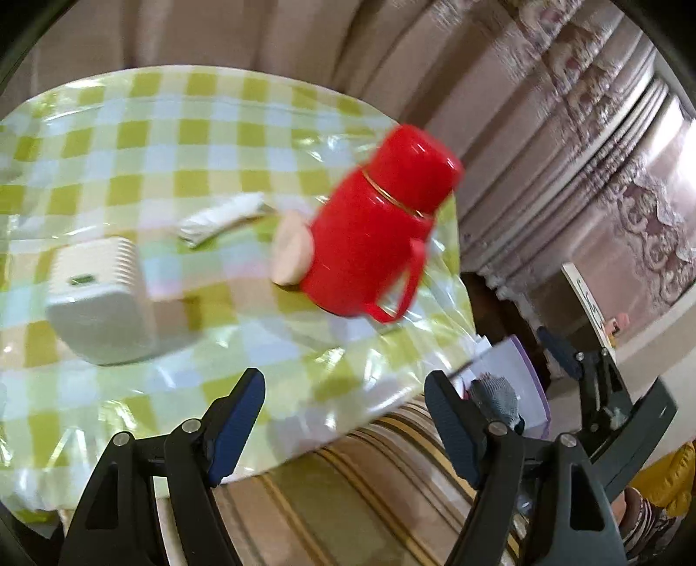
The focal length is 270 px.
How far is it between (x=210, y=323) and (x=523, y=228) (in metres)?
1.817

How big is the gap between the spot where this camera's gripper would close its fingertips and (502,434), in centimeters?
8.2

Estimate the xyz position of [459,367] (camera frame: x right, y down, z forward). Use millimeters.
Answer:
(189, 111, 400)

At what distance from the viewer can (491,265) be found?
170.1 cm

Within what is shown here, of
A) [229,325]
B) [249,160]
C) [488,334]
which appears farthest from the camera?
[488,334]

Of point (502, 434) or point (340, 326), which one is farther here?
point (340, 326)

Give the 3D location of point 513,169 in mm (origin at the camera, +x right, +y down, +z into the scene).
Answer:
(685, -525, 830)

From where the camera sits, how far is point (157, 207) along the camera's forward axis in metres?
0.301

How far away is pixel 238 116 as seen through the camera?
389mm

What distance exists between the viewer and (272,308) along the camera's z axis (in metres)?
0.309

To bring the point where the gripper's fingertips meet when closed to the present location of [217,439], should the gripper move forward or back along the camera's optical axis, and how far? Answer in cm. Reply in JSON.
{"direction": "back", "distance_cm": 6.6}

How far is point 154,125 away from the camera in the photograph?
297mm

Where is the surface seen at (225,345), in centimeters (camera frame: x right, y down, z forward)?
(-12.3, 4.7, 25.9)

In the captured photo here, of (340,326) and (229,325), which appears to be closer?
(229,325)

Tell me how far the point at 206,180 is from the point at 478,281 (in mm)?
1892

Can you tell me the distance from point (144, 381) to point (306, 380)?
0.569 feet

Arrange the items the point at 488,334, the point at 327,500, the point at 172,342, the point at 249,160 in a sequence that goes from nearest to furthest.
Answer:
the point at 327,500 → the point at 172,342 → the point at 249,160 → the point at 488,334

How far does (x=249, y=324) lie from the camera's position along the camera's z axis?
0.936 ft

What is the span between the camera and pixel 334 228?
0.269 meters

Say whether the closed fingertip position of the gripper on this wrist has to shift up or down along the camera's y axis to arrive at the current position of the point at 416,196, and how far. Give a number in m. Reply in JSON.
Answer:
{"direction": "up", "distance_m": 0.130}

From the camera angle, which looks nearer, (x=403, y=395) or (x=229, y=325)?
(x=229, y=325)

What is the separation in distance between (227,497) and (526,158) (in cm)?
126.0

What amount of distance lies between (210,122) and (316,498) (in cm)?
55.7

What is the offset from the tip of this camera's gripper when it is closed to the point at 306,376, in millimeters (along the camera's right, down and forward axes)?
(-40, 49, 153)

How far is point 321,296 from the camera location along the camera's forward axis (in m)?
0.321

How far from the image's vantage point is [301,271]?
0.987ft

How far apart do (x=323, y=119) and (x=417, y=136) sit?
37.8 centimetres
